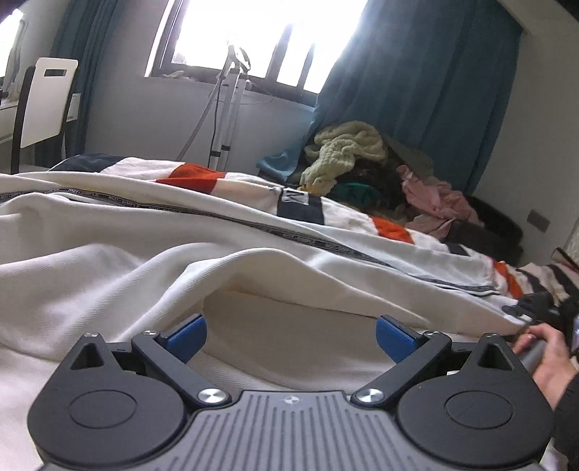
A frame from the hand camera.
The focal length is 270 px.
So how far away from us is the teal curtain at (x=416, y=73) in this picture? Roughly 51.6 inches from the viewpoint.
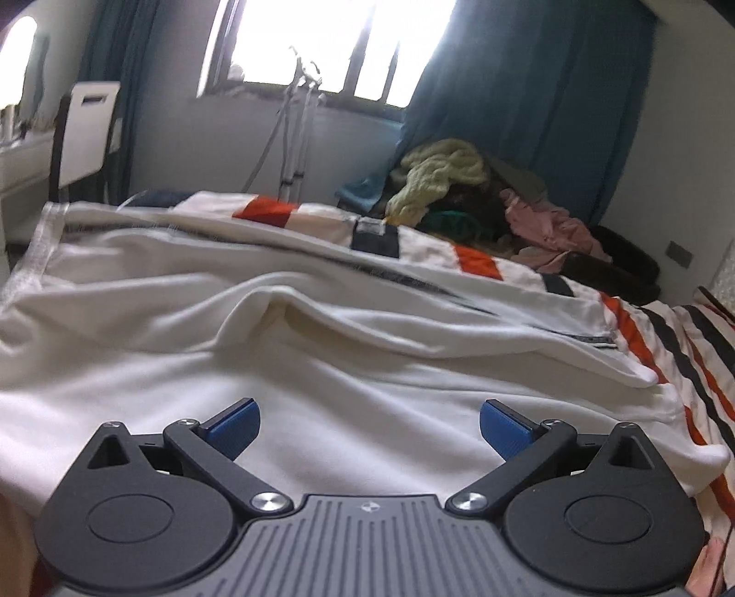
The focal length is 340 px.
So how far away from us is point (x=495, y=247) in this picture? Roughly 53.7 inches from the viewpoint.
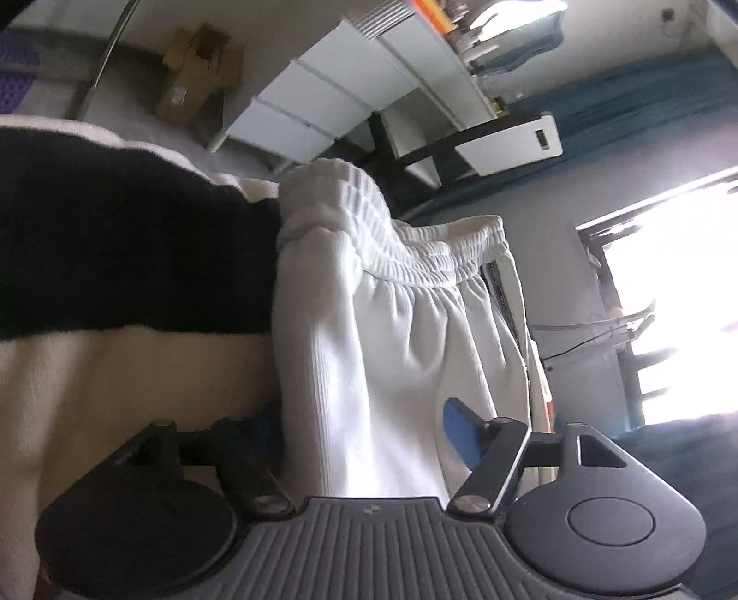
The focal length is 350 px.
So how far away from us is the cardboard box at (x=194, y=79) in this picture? Roughly 31.0 inches from the viewpoint.
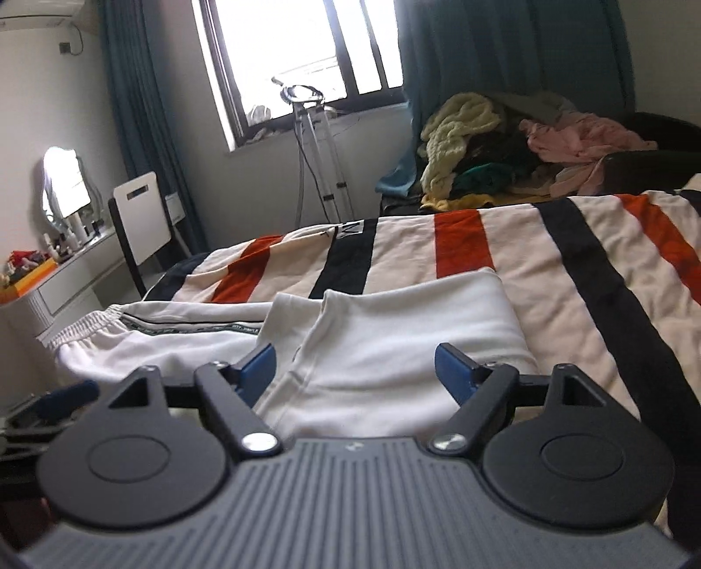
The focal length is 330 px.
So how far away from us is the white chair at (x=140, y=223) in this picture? Roughly 50.6 inches from the viewpoint.
